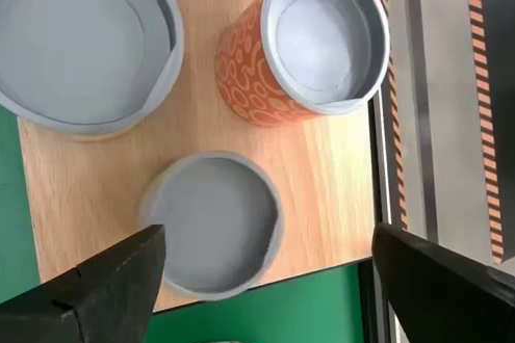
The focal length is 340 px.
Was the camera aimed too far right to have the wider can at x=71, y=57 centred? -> Yes
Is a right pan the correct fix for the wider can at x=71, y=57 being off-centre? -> No
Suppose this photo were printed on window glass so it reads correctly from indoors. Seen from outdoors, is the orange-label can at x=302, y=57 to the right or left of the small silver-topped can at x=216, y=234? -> Left
